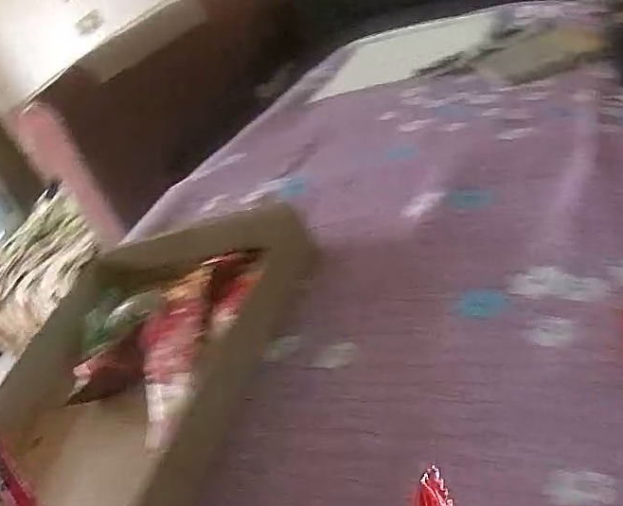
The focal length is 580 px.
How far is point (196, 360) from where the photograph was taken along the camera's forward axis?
30.9 cm

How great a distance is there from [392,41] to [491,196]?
0.460 m

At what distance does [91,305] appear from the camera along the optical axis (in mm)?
441

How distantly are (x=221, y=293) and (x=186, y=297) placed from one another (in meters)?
0.023

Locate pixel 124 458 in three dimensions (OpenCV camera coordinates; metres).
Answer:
(-0.104, 0.104, 0.289)

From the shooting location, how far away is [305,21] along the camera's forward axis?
177.0cm

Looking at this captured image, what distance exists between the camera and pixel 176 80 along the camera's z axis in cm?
155.6

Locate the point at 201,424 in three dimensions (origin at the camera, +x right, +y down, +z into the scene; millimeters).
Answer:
(-53, 77, 260)

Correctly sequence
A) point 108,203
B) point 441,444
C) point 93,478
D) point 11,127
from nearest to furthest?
point 441,444 → point 93,478 → point 108,203 → point 11,127

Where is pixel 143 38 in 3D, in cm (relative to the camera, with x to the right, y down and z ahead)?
(-47.1, -61.2, 150.3)

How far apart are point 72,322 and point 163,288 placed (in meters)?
0.080

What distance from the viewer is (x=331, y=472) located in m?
0.222

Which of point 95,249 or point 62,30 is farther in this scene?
point 62,30

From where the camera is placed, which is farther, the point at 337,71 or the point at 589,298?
the point at 337,71

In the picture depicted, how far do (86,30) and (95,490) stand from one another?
8.827ft

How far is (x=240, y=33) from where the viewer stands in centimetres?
172.7

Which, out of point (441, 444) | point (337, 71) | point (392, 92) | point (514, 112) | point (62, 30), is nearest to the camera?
point (441, 444)

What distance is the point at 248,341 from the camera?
0.981 feet

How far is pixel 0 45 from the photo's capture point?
274.7 centimetres

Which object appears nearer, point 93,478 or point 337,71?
point 93,478

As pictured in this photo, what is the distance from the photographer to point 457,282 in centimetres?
28.9

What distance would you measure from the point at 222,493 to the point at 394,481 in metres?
0.080

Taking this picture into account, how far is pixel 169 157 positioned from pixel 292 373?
1353mm
